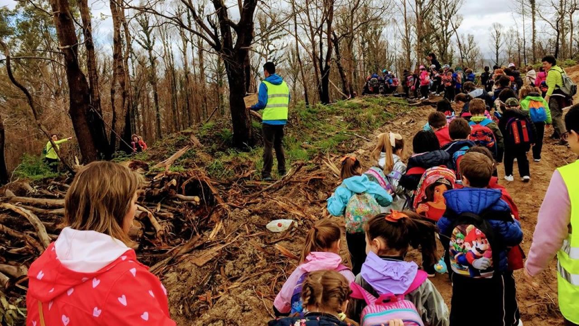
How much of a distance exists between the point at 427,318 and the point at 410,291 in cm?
25

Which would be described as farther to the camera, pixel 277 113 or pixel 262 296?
pixel 277 113

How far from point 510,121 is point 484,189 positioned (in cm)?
423

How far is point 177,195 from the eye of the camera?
595cm

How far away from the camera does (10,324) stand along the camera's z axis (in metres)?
3.45

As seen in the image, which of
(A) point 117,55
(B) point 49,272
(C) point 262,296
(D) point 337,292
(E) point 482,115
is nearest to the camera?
(B) point 49,272

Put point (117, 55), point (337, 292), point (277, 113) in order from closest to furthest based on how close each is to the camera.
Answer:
point (337, 292), point (277, 113), point (117, 55)

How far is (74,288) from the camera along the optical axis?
147cm

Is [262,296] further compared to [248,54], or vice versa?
[248,54]

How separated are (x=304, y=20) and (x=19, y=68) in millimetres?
17222

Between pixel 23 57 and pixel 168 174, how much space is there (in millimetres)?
3439

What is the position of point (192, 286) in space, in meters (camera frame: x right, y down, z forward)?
(-1.19, 1.51, 4.17)

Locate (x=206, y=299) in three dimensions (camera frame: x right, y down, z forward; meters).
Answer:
(-0.96, 1.58, 3.95)

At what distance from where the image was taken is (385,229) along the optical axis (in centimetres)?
236

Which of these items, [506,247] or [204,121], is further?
[204,121]

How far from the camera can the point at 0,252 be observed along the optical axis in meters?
4.27

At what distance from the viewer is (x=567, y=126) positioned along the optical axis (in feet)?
6.81

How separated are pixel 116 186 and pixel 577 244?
7.94 feet

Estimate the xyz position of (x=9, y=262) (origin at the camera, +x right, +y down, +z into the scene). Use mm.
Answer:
(-3424, 1221, 4172)

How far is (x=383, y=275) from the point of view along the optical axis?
2.17 meters

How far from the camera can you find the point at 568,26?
109 feet

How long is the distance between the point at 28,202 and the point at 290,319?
5496mm

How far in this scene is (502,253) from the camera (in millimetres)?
2645
